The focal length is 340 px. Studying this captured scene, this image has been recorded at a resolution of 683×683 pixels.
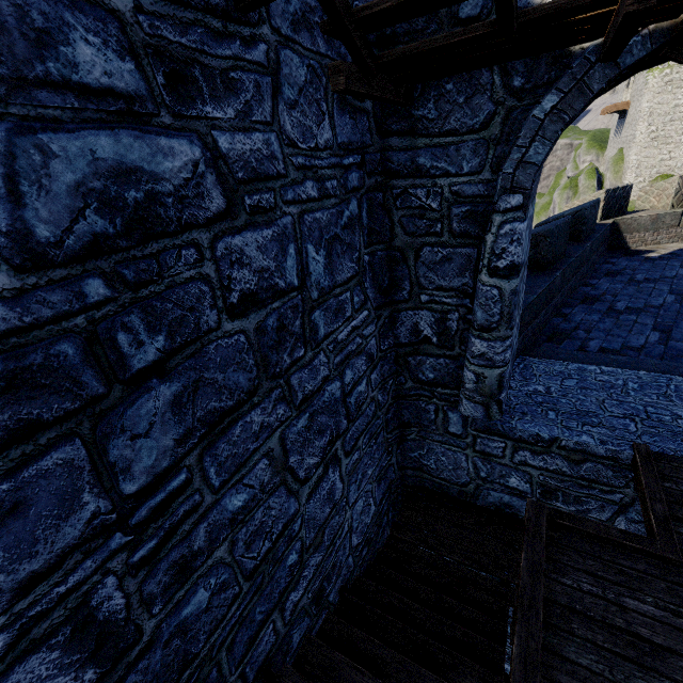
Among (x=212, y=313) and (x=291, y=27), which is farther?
(x=291, y=27)

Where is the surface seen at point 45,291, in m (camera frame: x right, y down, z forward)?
(-1.27, -0.21, 1.46)

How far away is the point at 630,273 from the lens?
9430 millimetres

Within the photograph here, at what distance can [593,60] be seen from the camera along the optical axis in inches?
110

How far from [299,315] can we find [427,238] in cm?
208

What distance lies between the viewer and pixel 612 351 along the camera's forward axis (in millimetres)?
6211

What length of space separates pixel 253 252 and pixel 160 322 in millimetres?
860

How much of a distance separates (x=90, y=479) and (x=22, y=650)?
75 cm

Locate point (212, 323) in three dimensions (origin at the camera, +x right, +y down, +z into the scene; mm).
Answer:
(-845, -116, 2244)

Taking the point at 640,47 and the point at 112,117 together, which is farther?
the point at 640,47

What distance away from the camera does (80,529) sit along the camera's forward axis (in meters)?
1.70

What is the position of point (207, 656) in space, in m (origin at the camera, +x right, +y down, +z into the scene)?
(-1.01, 2.39, 2.59)

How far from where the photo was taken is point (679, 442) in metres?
4.18

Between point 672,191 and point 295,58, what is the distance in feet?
46.2

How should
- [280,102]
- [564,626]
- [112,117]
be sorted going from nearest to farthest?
[112,117] → [280,102] → [564,626]

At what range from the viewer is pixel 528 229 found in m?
4.39

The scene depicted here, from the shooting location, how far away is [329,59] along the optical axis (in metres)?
2.97

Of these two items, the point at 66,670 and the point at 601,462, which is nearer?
the point at 66,670

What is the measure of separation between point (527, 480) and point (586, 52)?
5.00 meters

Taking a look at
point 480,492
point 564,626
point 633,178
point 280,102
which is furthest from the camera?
point 633,178

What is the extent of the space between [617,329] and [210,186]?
26.0ft

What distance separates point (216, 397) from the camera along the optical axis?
234 centimetres

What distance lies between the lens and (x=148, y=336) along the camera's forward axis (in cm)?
188
